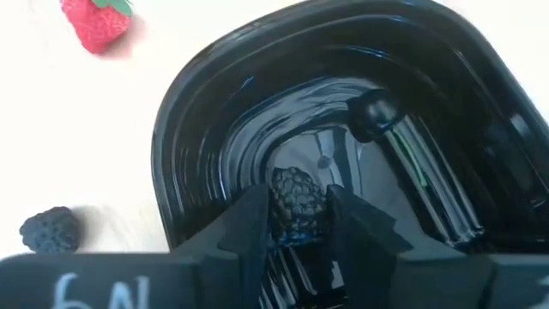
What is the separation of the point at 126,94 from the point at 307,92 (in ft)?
0.358

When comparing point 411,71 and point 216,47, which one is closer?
point 216,47

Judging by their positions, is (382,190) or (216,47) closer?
(216,47)

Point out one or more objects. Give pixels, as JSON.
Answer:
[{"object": "dark bumpy toy berry", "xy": [298, 202]}]

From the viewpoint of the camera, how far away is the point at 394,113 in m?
0.149

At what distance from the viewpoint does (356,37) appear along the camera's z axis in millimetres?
130

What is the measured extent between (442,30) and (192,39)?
136 millimetres

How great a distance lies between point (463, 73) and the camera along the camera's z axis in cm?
12.6

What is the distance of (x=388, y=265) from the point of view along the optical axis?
0.197ft

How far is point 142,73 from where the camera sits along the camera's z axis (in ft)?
0.556

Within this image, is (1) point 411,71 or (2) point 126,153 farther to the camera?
(2) point 126,153

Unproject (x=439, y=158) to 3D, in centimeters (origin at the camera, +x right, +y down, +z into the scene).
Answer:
(8.9, 0.2, 14.9)

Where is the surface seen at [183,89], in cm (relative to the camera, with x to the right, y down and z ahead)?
(-3.8, -2.7, 11.6)

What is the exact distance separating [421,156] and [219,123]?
11.0 cm

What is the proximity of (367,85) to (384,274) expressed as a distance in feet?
0.370

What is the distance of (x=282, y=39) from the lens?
0.121 meters

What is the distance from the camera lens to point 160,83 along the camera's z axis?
168 mm

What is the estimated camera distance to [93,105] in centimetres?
16.7
